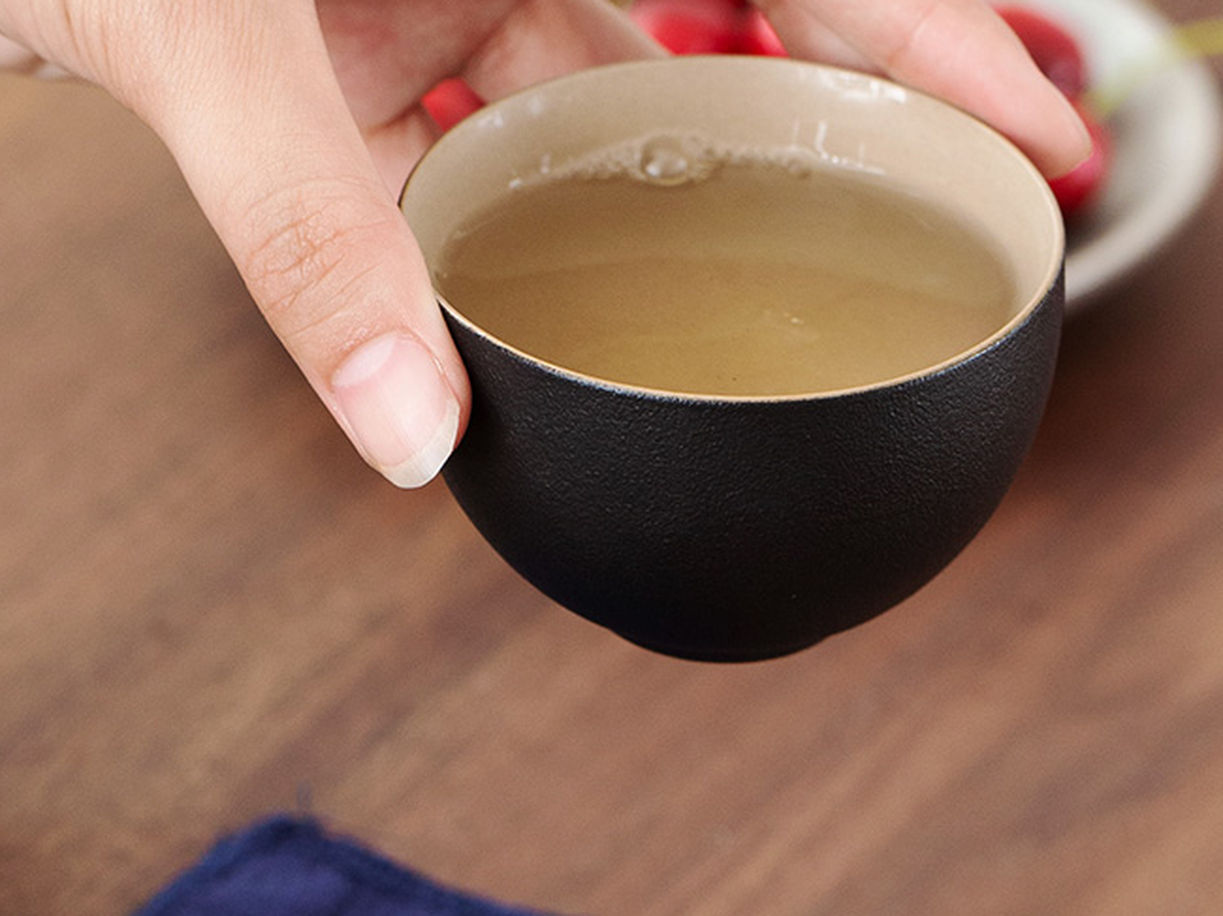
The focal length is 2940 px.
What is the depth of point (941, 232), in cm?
33.4
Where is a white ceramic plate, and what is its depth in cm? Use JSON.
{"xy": [1111, 49], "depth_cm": 46.2}
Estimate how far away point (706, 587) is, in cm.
29.5
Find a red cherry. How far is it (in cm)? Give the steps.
Pixel: (689, 15)
Edge pixels: (633, 2), (740, 27)
Apparent size = sqrt((740 - 633)^2 + (27 - 2)^2) = 110 px
True size: about 1.7 cm
Depth = focal length * true size / apparent size = 2940 * 1.7 / 110 = 45.4 cm
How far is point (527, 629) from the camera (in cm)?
37.5
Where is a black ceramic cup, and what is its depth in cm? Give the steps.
Pixel: (747, 463)
Edge pixels: (612, 627), (905, 91)
Apparent size = sqrt((905 - 612)^2 + (627 - 91)^2) = 611 px
True size: about 6.2 cm
Depth = focal length * true size / apparent size = 2940 * 6.2 / 611 = 29.8 cm
